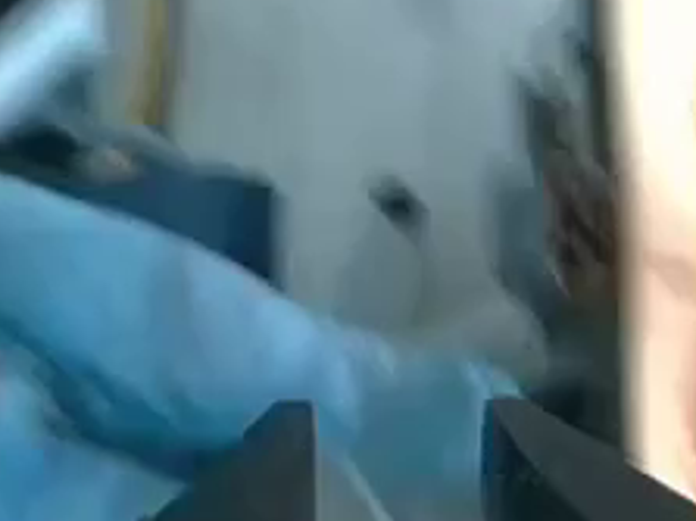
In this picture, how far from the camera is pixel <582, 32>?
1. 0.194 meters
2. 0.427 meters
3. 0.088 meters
2
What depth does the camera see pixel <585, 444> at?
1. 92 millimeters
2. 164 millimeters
1
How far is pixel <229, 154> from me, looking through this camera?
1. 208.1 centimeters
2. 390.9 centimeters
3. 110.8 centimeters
1
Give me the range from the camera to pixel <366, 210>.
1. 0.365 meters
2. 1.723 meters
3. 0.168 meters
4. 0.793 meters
2
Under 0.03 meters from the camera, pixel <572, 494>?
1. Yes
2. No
2
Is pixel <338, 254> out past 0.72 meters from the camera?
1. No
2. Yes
2
